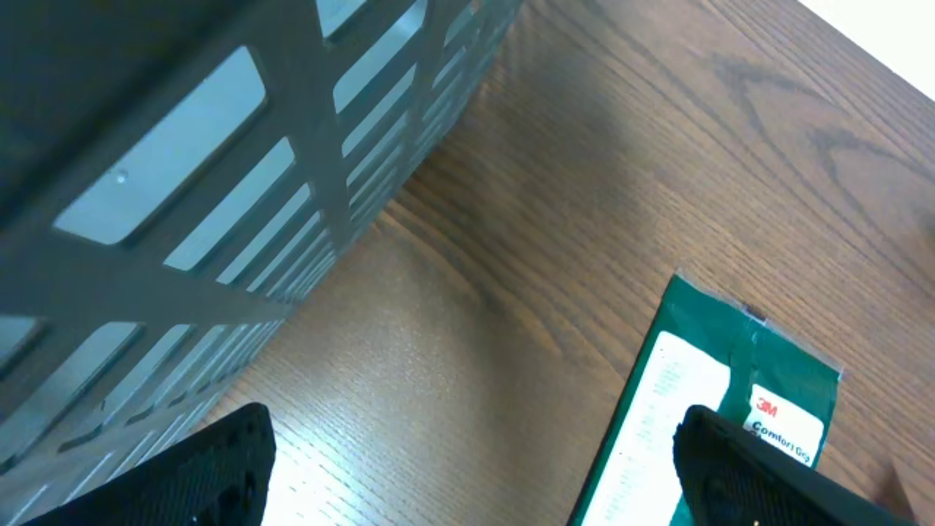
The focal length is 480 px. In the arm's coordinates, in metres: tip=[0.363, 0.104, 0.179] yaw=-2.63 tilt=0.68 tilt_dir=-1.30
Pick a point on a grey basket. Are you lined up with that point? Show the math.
Grey basket: at (319, 92)
Spot straight below the gripper: (407, 385)
Gap right in the picture: about -0.028 m
Gap up in the picture: about 0.052 m
Picture right, in the arm's axes = (cos(yaw), sin(yaw)) = (cos(-2.63), sin(-2.63)) = (-0.872, -0.490)
Picture up, in the arm's axes = (-sin(yaw), cos(yaw)) = (0.490, -0.872)
Move = gap right * picture right + gap up * picture up = -0.028 * (-0.872, -0.490) + 0.052 * (0.490, -0.872) = (0.050, -0.032) m
Target = tip + move = (0.363, 0.104) + (0.050, -0.032) = (0.413, 0.072) m
Length of the move = sqrt(0.050^2 + (-0.032)^2) = 0.059 m
Lined up (within 0.02 m)? 0.059 >= 0.02, so no
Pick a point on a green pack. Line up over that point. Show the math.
Green pack: at (719, 363)
Spot straight below the gripper: (407, 385)
Gap right in the picture: about 0.199 m
Gap up in the picture: about 0.015 m
Picture right, in the arm's axes = (cos(yaw), sin(yaw)) = (cos(-2.63), sin(-2.63)) = (-0.872, -0.490)
Picture up, in the arm's axes = (-sin(yaw), cos(yaw)) = (0.490, -0.872)
Move = gap right * picture right + gap up * picture up = 0.199 * (-0.872, -0.490) + 0.015 * (0.490, -0.872) = (-0.166, -0.111) m
Target = tip + move = (0.363, 0.104) + (-0.166, -0.111) = (0.197, -0.007) m
Length of the move = sqrt((-0.166)^2 + (-0.111)^2) = 0.200 m
Lined up before the move (within 0.02 m)? 0.200 >= 0.02, so no
